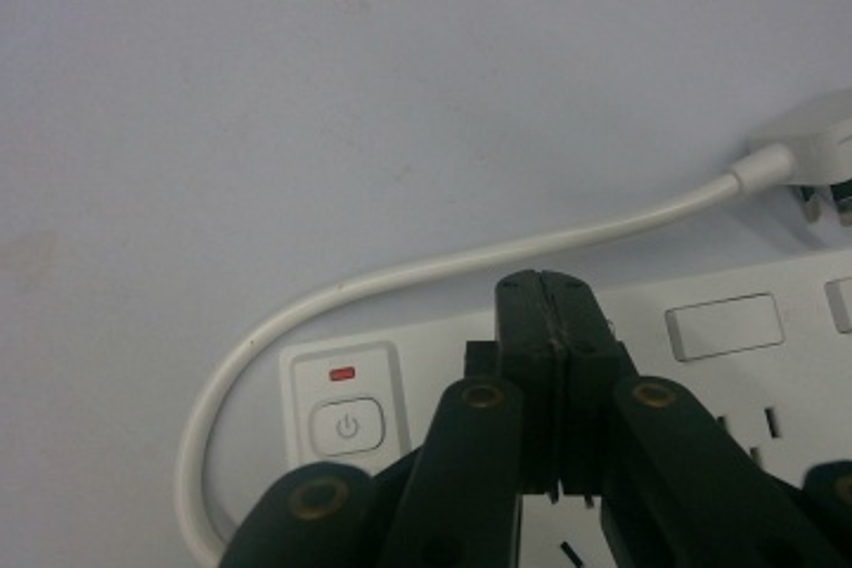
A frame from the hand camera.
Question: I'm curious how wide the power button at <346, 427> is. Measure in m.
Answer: Somewhere near 0.019 m.

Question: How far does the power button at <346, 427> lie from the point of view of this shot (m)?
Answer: About 0.133 m.

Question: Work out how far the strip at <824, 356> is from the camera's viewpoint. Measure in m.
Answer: Depth: 0.134 m.

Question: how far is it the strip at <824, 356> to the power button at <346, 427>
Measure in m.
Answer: The distance is about 0.126 m.

